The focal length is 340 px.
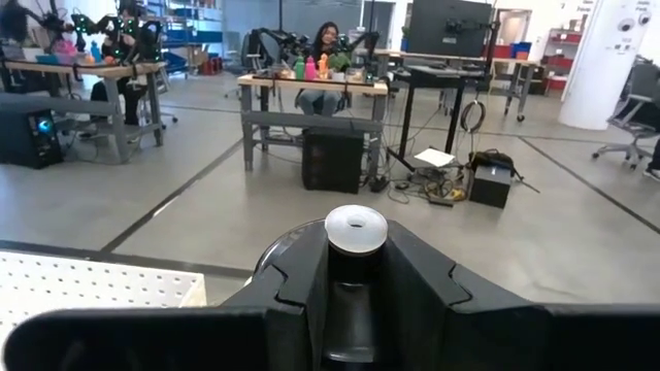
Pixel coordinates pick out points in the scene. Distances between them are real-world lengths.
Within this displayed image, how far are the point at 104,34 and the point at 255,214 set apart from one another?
2.28 m

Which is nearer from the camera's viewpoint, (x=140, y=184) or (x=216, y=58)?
(x=140, y=184)

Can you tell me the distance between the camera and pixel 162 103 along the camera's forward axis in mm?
5180

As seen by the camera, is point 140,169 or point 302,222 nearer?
point 302,222

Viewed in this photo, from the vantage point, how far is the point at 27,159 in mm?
2859

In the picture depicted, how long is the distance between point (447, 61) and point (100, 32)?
312.7cm

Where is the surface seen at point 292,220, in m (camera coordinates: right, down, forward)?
(-0.253, 0.264, 2.381)

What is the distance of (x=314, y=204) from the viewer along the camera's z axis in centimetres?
260.3

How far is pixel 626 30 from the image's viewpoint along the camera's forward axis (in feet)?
14.84

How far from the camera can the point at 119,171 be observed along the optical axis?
2.92 metres

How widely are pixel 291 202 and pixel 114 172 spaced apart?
1603 millimetres

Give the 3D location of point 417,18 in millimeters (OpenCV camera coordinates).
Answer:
(707, -1308, 2659)

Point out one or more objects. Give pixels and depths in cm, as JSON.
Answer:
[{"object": "white cap", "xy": [356, 229], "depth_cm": 9.8}]

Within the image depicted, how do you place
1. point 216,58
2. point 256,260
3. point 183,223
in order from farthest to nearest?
point 216,58
point 183,223
point 256,260

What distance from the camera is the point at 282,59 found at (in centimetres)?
314.4

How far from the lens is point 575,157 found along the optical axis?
4.08 meters

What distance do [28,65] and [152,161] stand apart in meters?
1.22

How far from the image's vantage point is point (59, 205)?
92.62 inches
